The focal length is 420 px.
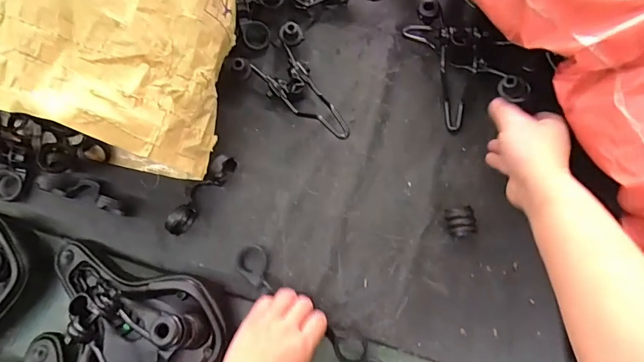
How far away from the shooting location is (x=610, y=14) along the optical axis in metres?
0.411

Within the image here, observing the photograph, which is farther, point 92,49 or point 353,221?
point 353,221

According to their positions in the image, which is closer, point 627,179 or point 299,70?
point 627,179

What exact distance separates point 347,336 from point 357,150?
0.250 m

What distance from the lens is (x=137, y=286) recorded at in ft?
1.669

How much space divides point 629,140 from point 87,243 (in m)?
0.647

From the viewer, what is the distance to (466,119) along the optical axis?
60.3 cm

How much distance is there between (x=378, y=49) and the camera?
623mm

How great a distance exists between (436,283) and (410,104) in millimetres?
257

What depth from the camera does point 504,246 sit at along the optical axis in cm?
56.0

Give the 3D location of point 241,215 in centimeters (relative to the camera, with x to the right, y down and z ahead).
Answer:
(-11.0, 4.7, 57.1)

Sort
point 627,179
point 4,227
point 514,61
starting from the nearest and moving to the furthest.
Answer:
point 627,179
point 4,227
point 514,61

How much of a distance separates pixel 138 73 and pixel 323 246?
308 millimetres

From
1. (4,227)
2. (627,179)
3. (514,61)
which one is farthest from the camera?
(514,61)

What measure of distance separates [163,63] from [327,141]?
0.782 ft

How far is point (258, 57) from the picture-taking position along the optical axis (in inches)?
24.35

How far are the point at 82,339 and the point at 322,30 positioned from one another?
51.3 centimetres

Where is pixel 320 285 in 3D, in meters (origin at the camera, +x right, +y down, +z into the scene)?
(-0.002, 0.139, 0.553)

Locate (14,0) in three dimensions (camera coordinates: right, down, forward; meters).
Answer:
(-0.314, -0.185, 0.427)

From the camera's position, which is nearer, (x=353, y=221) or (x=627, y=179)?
(x=627, y=179)

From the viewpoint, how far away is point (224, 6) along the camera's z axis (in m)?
0.512

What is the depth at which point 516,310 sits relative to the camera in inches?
21.49

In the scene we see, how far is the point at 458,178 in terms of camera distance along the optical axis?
586 millimetres
